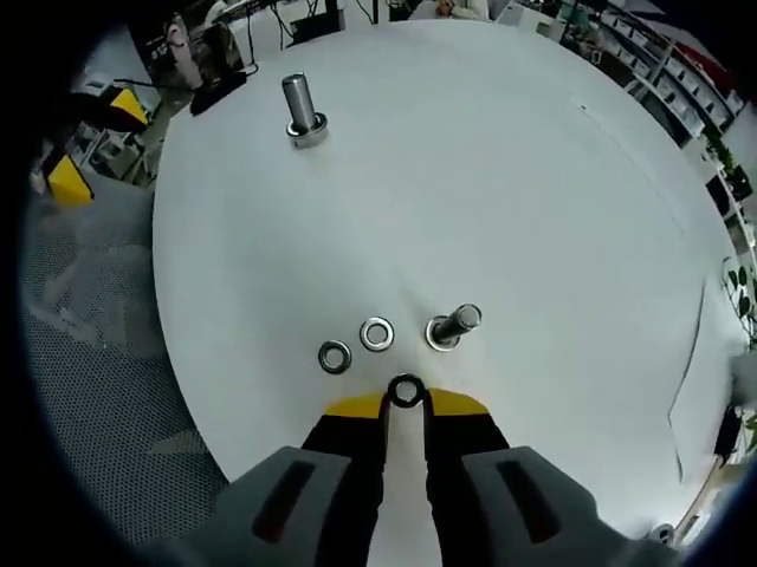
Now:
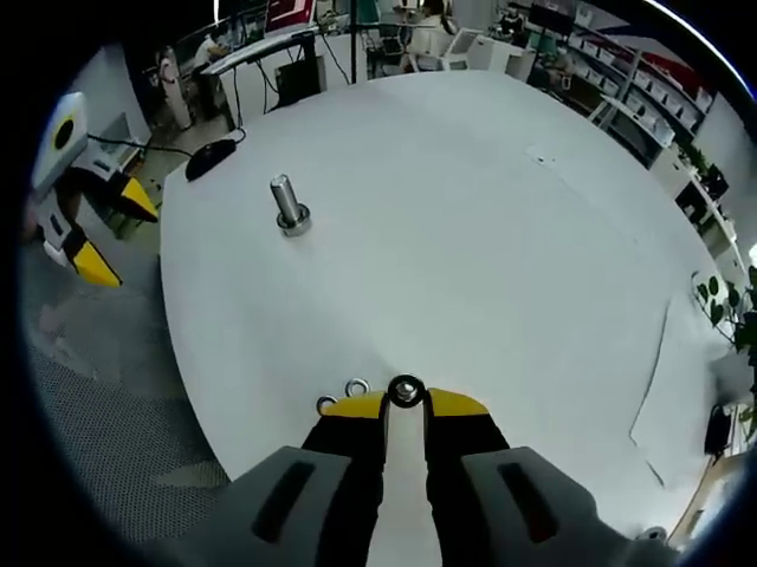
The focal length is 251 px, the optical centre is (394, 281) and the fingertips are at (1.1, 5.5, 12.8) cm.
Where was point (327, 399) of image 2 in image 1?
[334, 347]
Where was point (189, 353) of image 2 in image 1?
[172, 294]
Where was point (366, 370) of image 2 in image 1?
[385, 308]
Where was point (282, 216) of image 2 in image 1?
[292, 123]
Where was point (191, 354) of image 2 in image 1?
[173, 296]
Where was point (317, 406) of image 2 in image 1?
[320, 356]
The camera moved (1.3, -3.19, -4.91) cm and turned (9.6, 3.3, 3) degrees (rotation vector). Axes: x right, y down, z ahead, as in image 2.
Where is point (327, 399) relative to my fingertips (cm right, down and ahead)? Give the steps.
In image 1: (334, 347)
Lens distortion: small
With the camera's turn undone = (334, 347) rotated by (-9.6, -3.3, -3) degrees = (319, 400)
Shift in x = 319 - 327 = -8 px, too small to triangulate
Depth by eye: about 18.0 cm
Right of the camera: about -5.3 cm
Down from the camera: about 9.5 cm
From the fingertips = (right, down, depth) - fingertips = (-5.3, 9.5, 18.0) - (1.1, 5.5, 12.8) = (-6.4, 4.0, 5.2) cm
Would closing now pinch that exact spot? no
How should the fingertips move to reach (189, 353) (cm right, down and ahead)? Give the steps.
In image 1: (172, 294)
Lens distortion: large, but it has little effect on this depth
With the camera's turn undone = (172, 294) rotated by (-9.6, -3.3, -3) degrees = (140, 352)
Shift in x = 140 - 189 = -49 px
Pixels from centre = 140 - 394 = -254 px
Depth = (focal length * move right - pixels from centre * move ahead) / shift = (251 * 1.3 - (-254) * (-4.91)) / (-49) = (326.3 - 1247.14) / (-49) = -920.84 / (-49) = 18.8 cm
Right of the camera: about -21.4 cm
Down from the camera: about 7.6 cm
From the fingertips = (right, down, depth) - fingertips = (-21.4, 7.6, 18.8) - (1.1, 5.5, 12.8) = (-22.5, 2.1, 6.0) cm
Would closing now pinch that exact spot? no
